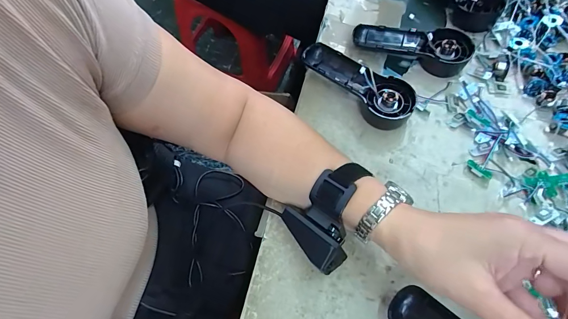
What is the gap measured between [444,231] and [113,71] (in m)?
0.26

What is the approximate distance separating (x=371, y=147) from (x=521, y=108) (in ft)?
0.66

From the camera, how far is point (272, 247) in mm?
340

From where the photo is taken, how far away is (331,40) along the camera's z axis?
1.549ft

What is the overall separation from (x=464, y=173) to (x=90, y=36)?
37.9cm

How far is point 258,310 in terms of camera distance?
31.5 centimetres

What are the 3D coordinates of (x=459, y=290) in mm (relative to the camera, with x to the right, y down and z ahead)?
(121, 90, 225)

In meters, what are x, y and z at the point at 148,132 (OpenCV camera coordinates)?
(-0.120, -0.024, 0.291)

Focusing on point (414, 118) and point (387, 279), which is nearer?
point (387, 279)

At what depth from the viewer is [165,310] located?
0.37m

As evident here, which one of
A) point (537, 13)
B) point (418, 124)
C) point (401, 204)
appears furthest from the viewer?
point (537, 13)

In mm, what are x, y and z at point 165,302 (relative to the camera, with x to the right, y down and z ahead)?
(-133, 161, 368)

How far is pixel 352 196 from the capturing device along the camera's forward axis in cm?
27.8

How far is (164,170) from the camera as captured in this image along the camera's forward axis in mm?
409

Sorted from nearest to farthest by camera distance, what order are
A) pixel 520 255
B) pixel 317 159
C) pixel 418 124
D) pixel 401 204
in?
pixel 520 255 < pixel 401 204 < pixel 317 159 < pixel 418 124

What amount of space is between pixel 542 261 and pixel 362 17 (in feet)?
1.31

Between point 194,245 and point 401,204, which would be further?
point 194,245

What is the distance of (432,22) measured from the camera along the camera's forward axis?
19.34 inches

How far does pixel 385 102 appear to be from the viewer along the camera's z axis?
15.29 inches

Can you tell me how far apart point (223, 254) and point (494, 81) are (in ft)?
1.37

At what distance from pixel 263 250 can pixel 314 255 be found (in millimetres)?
66

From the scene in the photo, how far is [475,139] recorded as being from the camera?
15.24 inches
